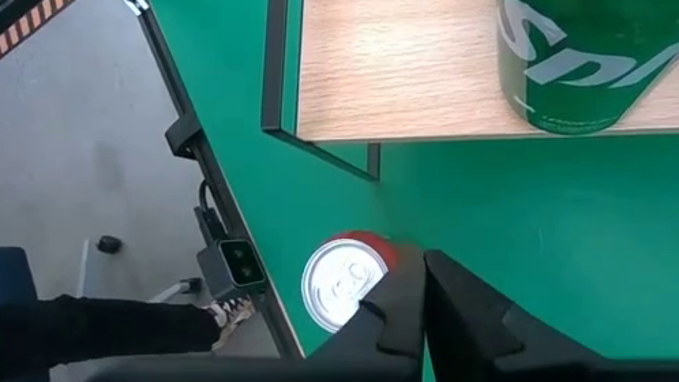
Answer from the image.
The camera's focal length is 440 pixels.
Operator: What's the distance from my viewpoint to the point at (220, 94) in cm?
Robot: 45.1 cm.
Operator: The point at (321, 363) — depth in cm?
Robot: 3.5 cm.
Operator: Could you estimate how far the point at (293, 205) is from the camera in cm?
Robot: 41.3 cm.
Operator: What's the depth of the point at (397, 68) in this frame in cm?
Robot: 23.6 cm.
